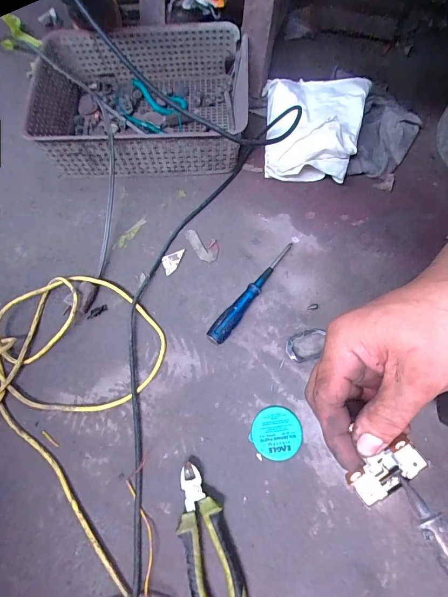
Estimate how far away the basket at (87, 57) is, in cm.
60.5
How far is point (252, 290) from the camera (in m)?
0.497
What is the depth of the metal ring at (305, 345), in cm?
48.2
